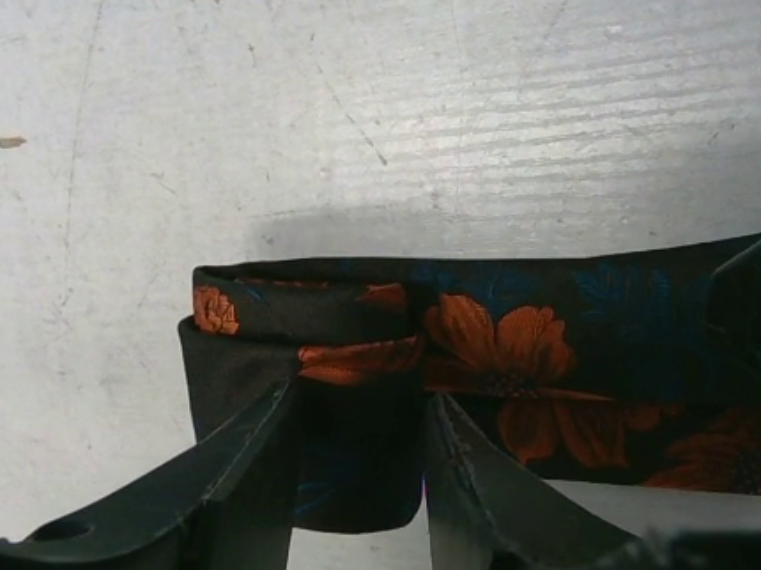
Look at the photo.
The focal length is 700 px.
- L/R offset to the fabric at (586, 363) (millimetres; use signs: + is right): +49
